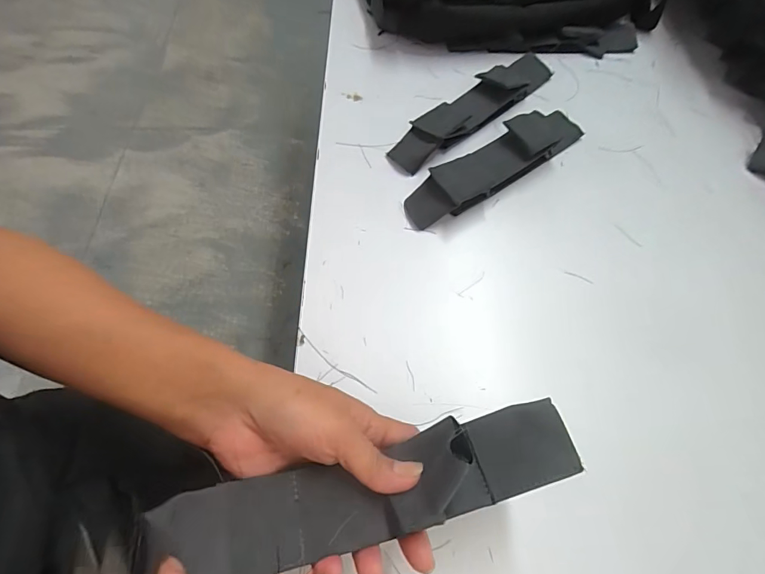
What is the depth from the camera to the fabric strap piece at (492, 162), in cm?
42.9
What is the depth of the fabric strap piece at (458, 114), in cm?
47.0
